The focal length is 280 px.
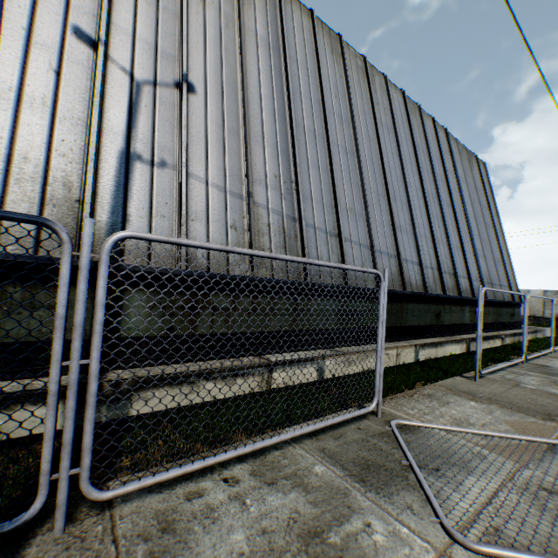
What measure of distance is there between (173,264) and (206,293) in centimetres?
77

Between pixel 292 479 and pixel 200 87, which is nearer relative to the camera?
pixel 292 479

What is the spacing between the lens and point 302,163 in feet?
24.8

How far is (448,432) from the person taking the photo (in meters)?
3.78

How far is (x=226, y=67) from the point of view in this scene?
262 inches

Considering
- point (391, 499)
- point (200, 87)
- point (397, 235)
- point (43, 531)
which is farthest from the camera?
point (397, 235)

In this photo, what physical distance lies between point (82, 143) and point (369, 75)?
36.4ft

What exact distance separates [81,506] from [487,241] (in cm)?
1950

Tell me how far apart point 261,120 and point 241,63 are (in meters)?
1.47

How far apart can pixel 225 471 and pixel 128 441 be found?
50.7 inches

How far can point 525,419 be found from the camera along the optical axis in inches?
174

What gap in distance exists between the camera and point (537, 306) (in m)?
29.0

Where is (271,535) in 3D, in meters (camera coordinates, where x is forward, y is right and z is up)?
(2.04, -0.05, -1.87)

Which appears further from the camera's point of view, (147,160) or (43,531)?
(147,160)

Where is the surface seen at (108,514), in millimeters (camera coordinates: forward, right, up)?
(2125, -1298, -1796)

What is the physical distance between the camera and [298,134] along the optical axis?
304 inches

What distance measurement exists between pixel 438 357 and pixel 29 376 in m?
9.93

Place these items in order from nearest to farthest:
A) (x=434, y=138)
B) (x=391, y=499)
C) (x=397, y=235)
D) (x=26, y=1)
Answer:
(x=391, y=499)
(x=26, y=1)
(x=397, y=235)
(x=434, y=138)

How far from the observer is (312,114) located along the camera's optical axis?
8336 millimetres

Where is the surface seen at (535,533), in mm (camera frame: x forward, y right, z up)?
(2219, 2042, -2021)

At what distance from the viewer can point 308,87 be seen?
8508mm

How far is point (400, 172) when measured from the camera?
11.1 metres
